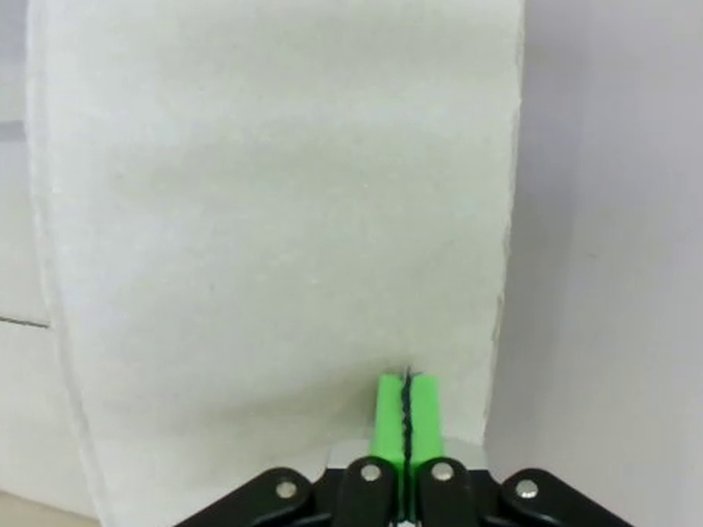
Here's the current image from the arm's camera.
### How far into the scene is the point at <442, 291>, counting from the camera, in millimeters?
approximately 154 millimeters

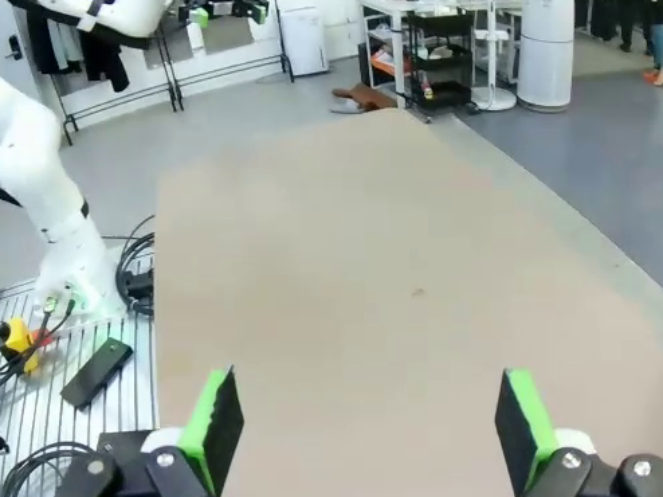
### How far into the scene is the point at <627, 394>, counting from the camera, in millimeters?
approximately 425 millimeters

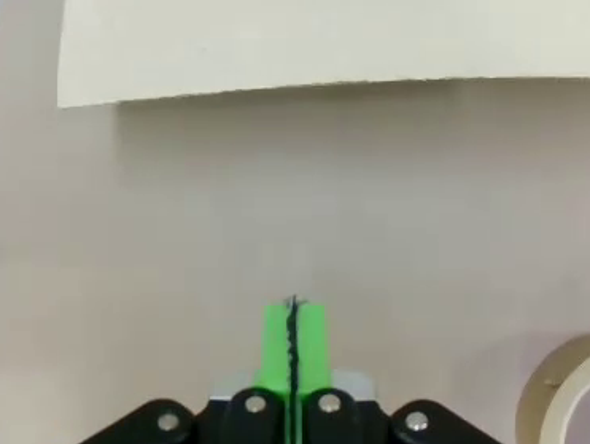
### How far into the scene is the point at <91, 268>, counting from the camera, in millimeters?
approximately 378 millimeters

